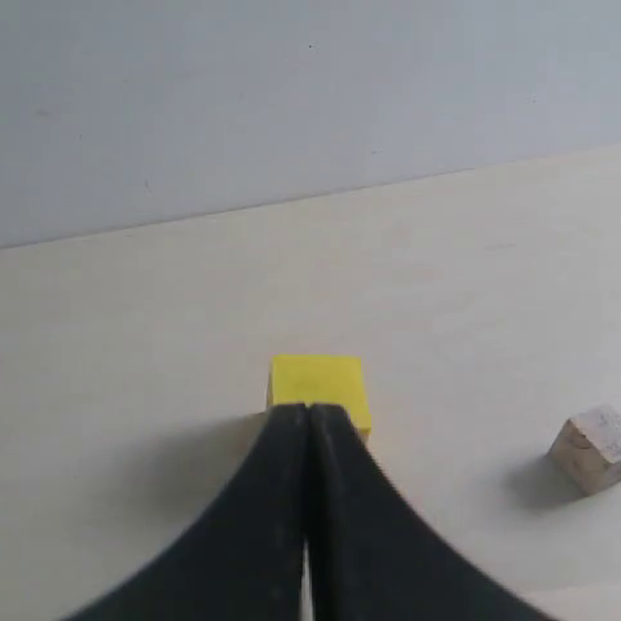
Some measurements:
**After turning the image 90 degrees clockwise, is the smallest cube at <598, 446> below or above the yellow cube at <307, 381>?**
Below.

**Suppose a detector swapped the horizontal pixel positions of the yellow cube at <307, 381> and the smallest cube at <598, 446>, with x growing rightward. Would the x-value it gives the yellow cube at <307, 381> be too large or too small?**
Too large.

